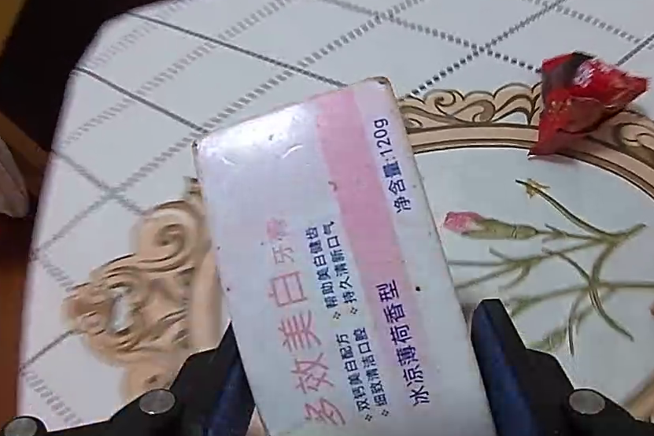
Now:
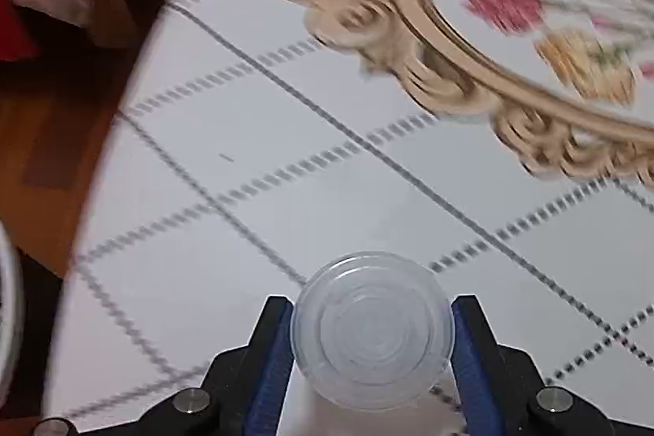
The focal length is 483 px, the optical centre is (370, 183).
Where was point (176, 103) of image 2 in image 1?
out of view
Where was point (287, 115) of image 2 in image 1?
out of view
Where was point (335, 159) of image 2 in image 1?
out of view
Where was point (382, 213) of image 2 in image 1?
out of view
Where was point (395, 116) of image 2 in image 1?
out of view
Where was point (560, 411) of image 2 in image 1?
on the gripper
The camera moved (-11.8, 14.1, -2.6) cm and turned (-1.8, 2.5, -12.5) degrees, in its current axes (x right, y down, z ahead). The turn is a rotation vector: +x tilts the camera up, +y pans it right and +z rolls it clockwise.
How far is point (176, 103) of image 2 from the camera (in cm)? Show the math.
Same point in image 1: out of view, so can't triangulate
Depth ≈ 19.8 cm
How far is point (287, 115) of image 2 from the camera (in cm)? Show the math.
Same point in image 1: out of view, so can't triangulate
Depth ≈ 19.7 cm
